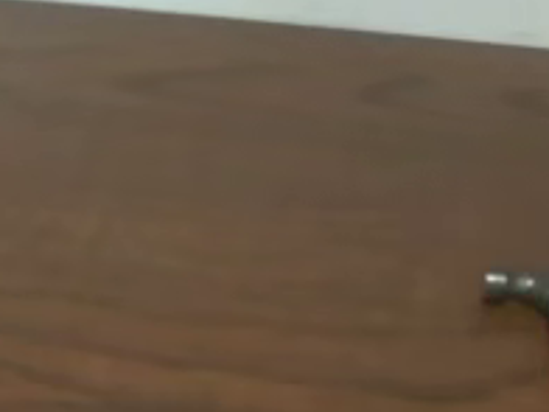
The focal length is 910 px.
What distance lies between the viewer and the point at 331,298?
37.9 cm

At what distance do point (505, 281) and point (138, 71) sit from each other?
0.877ft

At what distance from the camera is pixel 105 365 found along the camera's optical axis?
34.6cm

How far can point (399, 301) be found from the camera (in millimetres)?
377

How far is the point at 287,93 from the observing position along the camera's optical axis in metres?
0.527

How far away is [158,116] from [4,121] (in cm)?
7.8

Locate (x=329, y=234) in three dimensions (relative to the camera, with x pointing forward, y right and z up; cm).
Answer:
(41.6, 2.6, -1.2)

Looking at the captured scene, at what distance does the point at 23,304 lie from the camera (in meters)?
0.374

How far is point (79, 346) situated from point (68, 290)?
0.035 metres

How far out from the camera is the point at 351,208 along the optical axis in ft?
1.421

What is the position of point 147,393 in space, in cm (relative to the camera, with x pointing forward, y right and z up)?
(33.6, -4.4, -6.7)

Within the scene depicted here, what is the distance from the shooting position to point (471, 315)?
371 mm

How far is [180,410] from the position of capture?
1.080 feet

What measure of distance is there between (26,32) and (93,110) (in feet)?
0.366

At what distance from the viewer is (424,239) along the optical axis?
41.3cm

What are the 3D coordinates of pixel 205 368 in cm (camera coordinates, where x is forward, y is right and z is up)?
(34.6, -2.4, -6.0)

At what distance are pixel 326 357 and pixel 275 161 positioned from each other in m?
0.141
